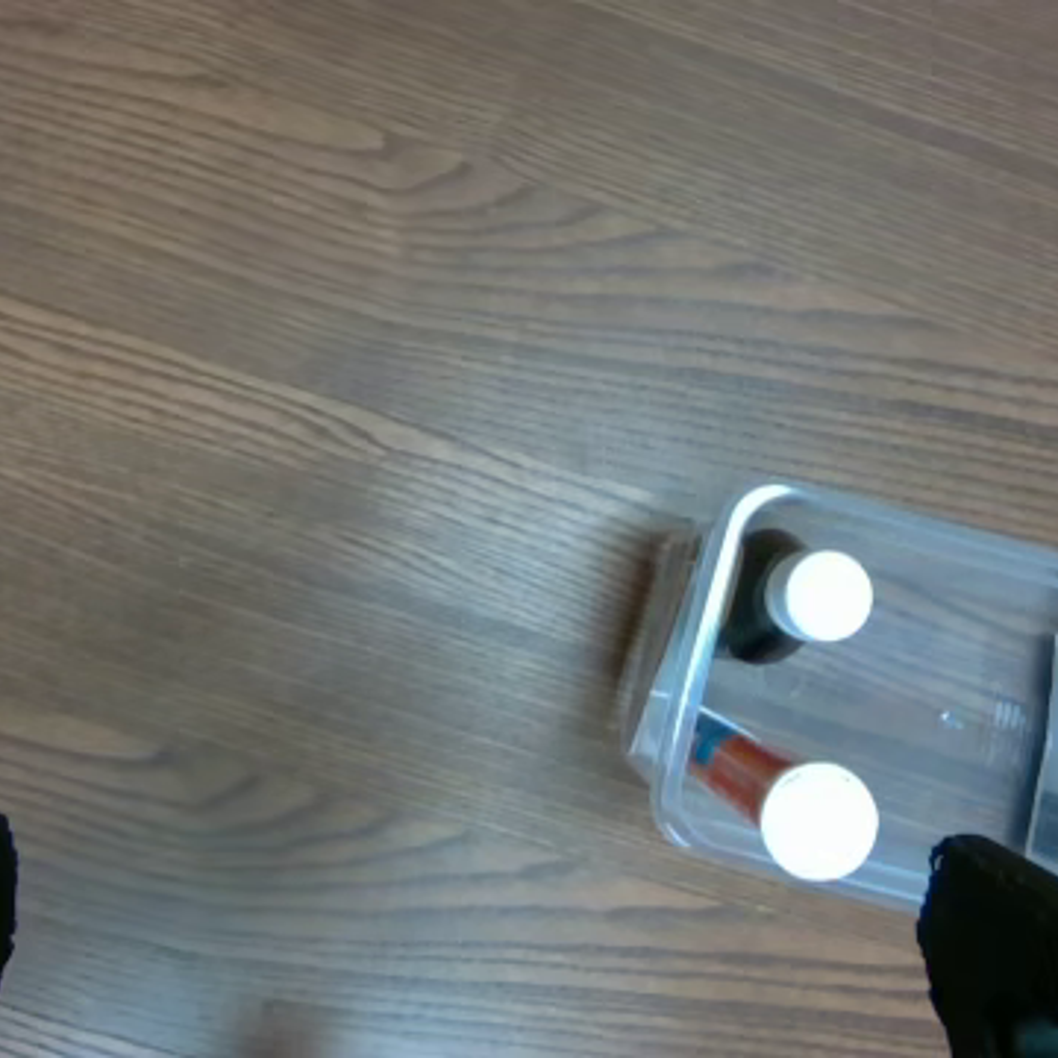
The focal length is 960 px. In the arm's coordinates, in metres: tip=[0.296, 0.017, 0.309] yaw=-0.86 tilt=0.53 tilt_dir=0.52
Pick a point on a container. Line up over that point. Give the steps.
Container: pixel (909, 703)
Where the gripper would land: (383, 660)
Gap right in the image: about 0.238 m
Gap up in the image: about -0.020 m
Image right, in the arm's axes = (cos(yaw), sin(yaw)) = (cos(-0.86), sin(-0.86)) = (0.652, -0.758)
Image up, in the arm's axes = (-sin(yaw), cos(yaw)) = (0.758, 0.652)
Move = gap right * image right + gap up * image up = 0.238 * (0.652, -0.758) + (-0.020) * (0.758, 0.652) = (0.140, -0.193) m
New position = tip + move = (0.296, 0.017) + (0.140, -0.193) = (0.436, -0.176) m
Length of the move = sqrt(0.140^2 + (-0.193)^2) = 0.238 m
Already lined up (within 0.02 m)? 0.238 >= 0.02, so no
